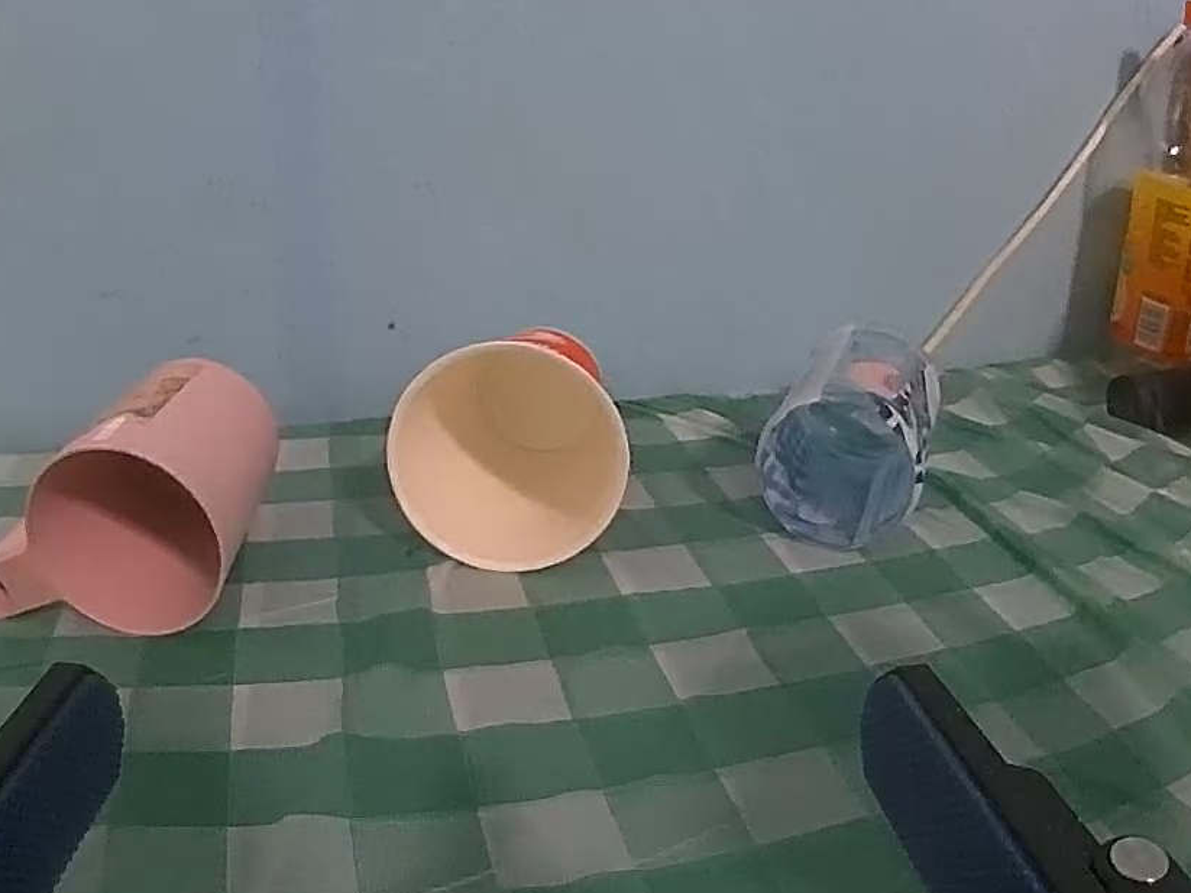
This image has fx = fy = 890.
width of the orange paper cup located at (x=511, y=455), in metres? approx. 0.091 metres
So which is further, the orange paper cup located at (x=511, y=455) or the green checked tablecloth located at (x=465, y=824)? the orange paper cup
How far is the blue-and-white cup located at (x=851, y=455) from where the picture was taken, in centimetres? approx. 32.9 centimetres
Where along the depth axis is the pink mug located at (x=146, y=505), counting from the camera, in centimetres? approx. 32.4 centimetres
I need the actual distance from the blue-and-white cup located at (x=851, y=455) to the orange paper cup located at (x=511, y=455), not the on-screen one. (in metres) approx. 0.142 metres
